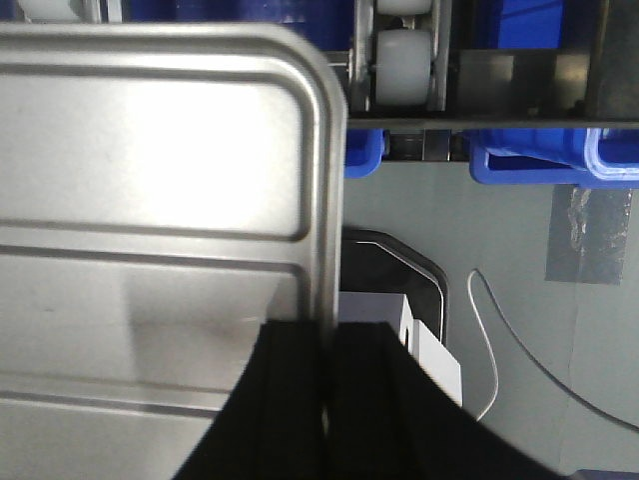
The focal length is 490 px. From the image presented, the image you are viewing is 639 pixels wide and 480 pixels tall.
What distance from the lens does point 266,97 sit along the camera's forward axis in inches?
4.53

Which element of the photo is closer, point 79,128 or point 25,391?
point 79,128

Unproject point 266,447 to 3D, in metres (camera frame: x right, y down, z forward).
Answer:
(-0.007, 0.033, 0.073)

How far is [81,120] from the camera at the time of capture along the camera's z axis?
0.362ft

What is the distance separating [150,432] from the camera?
5.53 inches

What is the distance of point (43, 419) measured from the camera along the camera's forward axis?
0.475 ft

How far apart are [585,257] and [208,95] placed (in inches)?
38.19

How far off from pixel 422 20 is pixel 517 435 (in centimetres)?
101.4

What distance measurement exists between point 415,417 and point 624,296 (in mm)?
1035

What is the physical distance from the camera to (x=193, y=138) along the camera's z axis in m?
0.108

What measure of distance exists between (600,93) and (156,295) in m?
0.177

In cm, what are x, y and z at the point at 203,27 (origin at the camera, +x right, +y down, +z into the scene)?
(-2.5, -4.3, 11.0)

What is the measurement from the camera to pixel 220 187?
0.110 meters

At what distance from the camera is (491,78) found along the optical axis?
21.3 cm

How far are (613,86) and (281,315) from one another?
158 mm

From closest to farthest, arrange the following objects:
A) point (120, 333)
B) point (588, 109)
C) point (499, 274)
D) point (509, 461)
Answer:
point (509, 461) → point (120, 333) → point (588, 109) → point (499, 274)

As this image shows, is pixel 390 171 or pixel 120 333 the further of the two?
pixel 390 171

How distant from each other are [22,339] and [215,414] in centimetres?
5.4

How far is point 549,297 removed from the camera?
2.927ft

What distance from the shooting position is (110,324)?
12.6cm

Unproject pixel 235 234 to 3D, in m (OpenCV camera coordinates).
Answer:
(-0.019, 0.003, 0.113)

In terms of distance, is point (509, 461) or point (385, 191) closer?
point (509, 461)

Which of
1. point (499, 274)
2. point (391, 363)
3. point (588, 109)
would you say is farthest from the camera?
point (499, 274)
